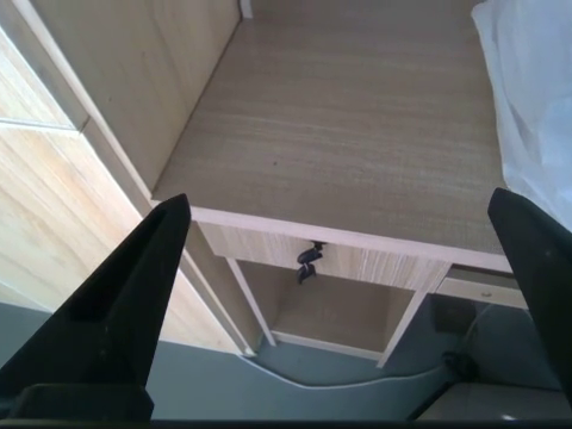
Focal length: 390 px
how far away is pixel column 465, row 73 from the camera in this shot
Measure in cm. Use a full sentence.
Relative to the camera, pixel column 465, row 73 sits at a depth of 48.7 centimeters.
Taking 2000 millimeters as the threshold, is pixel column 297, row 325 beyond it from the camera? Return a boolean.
false
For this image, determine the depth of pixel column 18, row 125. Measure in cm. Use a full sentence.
From where the picture was taken, pixel column 18, row 125 is about 32.2 centimeters away.
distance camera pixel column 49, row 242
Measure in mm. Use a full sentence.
Measured from the camera, pixel column 49, row 242 is 536 millimeters away.
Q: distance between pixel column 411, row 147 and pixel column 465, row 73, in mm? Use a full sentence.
A straight line from pixel column 411, row 147 to pixel column 465, row 73 would be 151 millimeters long.
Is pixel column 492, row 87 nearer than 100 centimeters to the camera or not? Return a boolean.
true
